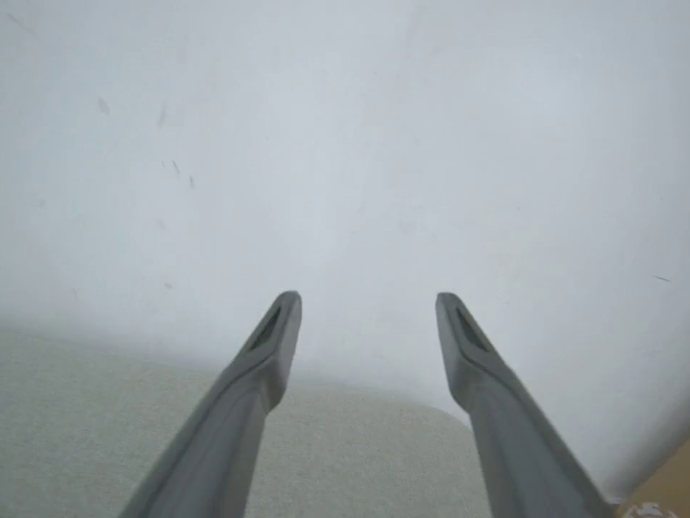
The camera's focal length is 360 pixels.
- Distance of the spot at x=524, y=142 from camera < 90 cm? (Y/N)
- Y
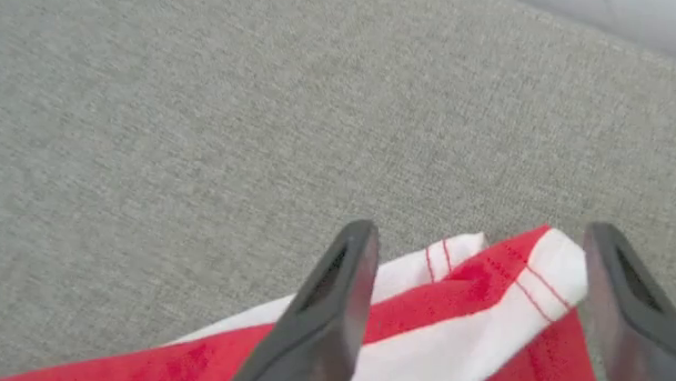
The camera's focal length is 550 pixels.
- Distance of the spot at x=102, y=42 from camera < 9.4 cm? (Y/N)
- N
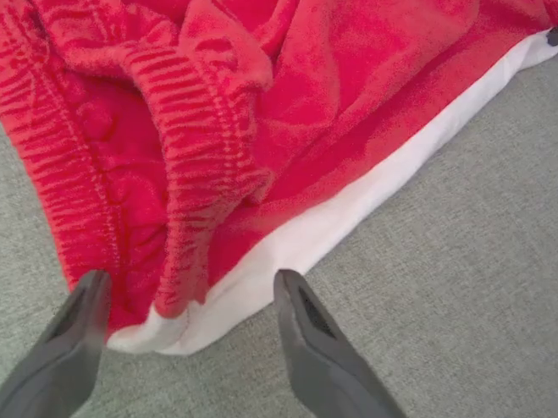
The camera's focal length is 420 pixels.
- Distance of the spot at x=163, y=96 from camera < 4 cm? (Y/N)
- N
